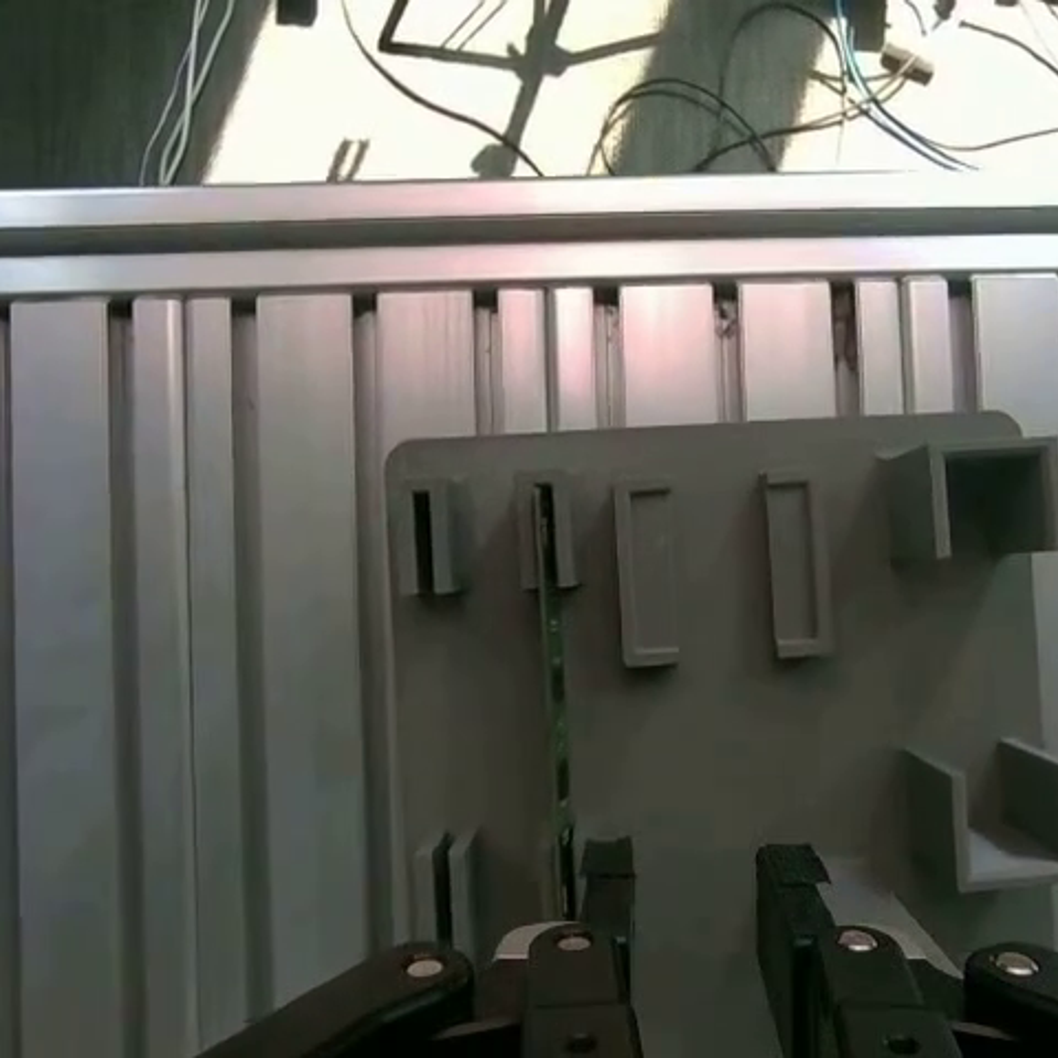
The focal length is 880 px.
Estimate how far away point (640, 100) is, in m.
1.139
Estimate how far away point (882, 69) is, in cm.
114.9
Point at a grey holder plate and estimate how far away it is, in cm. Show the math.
Location: (803, 618)
Opposite edges: (399, 756), (1039, 723)
Span in pixels = √((1039 - 399)² + (756 - 723)²) = 641 px
Actual span ≈ 20.6 cm
Distance = focal length × actual span / span in pixels = 880 × 20.6 / 641 = 28.3 cm
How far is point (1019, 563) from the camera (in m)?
0.284
